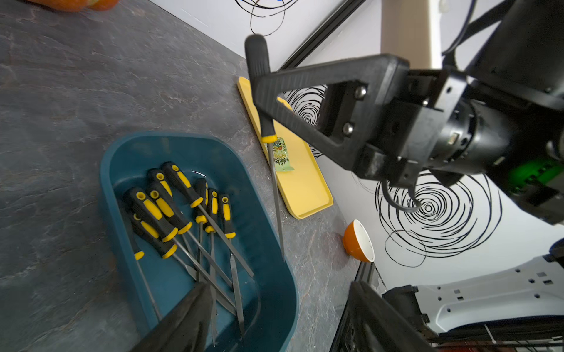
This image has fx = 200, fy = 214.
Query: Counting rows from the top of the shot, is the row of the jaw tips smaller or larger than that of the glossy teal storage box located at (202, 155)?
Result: larger
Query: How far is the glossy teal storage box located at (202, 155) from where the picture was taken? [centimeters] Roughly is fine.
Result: 28 centimetres
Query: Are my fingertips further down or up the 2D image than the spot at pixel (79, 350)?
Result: up
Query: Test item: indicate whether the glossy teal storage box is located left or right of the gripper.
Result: left
